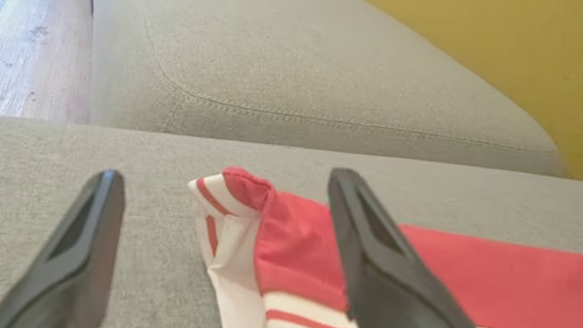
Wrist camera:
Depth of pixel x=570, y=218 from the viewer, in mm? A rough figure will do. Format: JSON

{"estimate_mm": 400}

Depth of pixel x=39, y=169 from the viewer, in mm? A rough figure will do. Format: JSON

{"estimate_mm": 247}

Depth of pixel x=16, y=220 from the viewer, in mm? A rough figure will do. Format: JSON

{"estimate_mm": 206}

